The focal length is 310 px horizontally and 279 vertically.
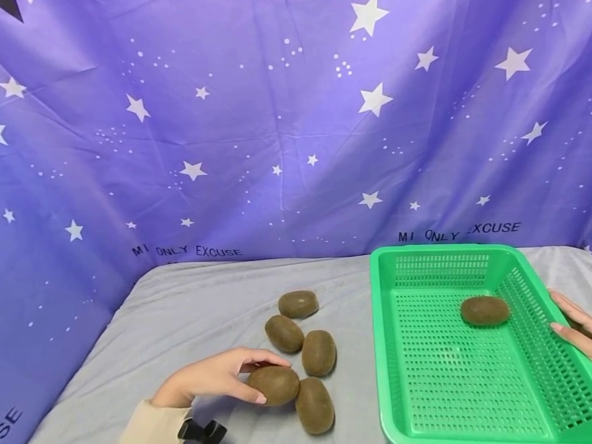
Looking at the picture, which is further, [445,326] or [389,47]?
[445,326]

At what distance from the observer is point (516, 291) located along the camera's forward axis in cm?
49.2

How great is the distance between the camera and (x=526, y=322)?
460mm

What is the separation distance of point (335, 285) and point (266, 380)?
0.862 ft

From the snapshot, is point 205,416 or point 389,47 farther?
point 205,416

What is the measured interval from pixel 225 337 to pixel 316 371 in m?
0.198

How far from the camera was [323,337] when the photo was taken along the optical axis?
51.8cm

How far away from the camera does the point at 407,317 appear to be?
0.555m

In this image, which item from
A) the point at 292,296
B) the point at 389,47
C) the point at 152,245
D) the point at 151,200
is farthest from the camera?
the point at 152,245

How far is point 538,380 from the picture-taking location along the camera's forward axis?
0.420 meters

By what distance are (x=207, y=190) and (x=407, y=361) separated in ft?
1.622

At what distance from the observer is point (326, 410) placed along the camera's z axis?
43.3 cm

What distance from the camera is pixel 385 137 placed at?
49.4 cm

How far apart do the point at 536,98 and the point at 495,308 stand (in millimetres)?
372

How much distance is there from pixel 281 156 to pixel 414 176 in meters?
0.254

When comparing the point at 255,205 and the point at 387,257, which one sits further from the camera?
the point at 255,205

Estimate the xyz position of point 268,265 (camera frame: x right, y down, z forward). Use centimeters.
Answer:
(-6.2, 11.0, 73.3)

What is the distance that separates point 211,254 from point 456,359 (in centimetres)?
55.2

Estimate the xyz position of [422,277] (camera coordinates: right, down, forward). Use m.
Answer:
(0.250, 0.122, 0.596)

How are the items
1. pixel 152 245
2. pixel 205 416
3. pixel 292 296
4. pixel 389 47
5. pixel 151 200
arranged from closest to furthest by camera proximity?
pixel 389 47, pixel 205 416, pixel 292 296, pixel 151 200, pixel 152 245

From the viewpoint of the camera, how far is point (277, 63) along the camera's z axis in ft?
1.545

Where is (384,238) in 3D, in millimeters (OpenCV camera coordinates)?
(199, 41, 686)

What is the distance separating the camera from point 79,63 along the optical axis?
0.518 m
